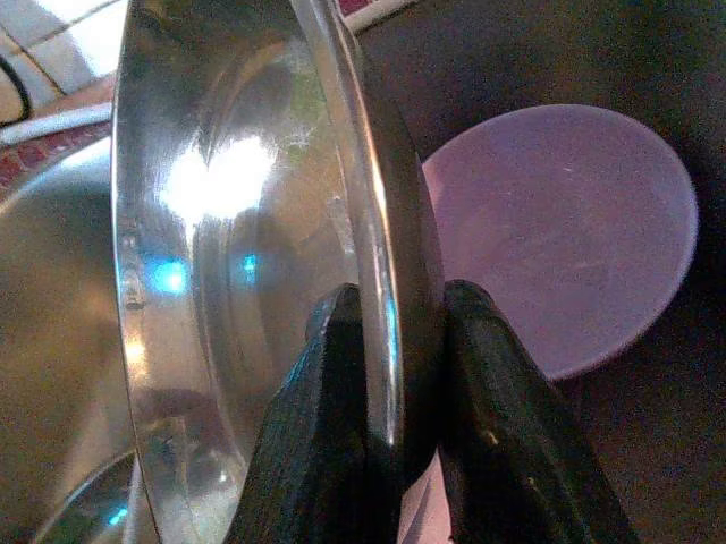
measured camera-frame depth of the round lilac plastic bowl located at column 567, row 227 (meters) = 0.217
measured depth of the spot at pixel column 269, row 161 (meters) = 0.166
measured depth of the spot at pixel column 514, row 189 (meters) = 0.243
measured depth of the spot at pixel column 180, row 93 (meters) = 0.177
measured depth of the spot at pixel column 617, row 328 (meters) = 0.174
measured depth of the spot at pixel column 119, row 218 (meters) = 0.197
